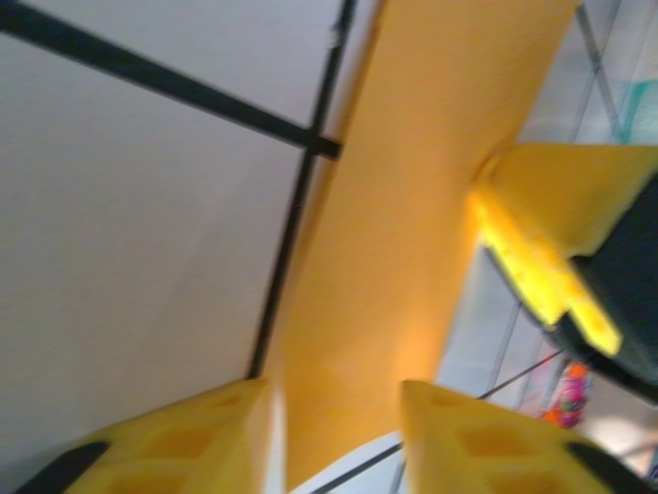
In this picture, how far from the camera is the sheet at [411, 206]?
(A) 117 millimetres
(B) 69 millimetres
(A)

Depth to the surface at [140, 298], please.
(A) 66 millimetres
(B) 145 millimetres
(A)

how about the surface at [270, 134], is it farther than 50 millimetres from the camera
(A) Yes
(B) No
(A)

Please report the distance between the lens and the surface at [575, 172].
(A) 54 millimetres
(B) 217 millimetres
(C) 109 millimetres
(C)

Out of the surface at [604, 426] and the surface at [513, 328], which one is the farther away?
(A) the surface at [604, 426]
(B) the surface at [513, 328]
(A)

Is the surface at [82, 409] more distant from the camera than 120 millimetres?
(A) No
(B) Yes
(A)

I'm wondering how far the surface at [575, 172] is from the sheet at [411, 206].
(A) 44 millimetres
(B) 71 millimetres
(A)

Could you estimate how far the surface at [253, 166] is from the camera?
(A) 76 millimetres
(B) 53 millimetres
(A)

